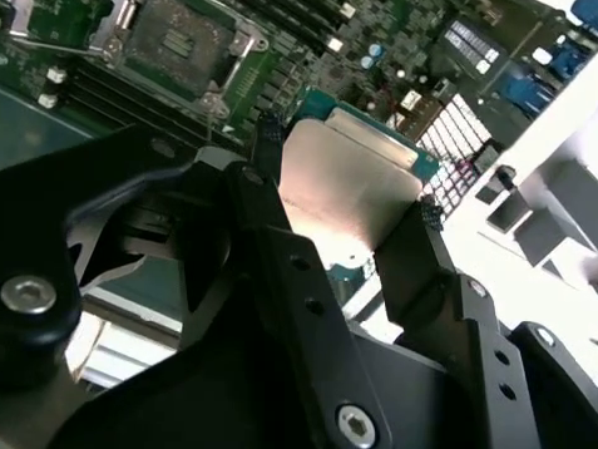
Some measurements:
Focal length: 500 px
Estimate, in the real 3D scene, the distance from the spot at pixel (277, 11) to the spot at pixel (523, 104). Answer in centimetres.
Roughly 16.8 centimeters in a straight line.
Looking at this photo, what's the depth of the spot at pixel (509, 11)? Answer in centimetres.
Estimated at 24.6 centimeters.
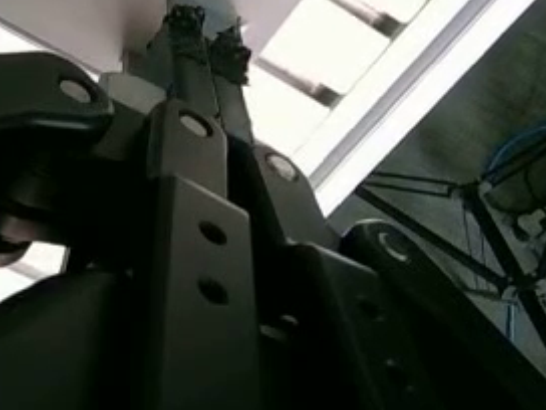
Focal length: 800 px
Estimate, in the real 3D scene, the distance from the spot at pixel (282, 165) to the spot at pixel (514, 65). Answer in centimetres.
Roughly 131.3 centimeters in a straight line.
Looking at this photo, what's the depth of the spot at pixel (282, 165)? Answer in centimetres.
Estimated at 13.3 centimeters.
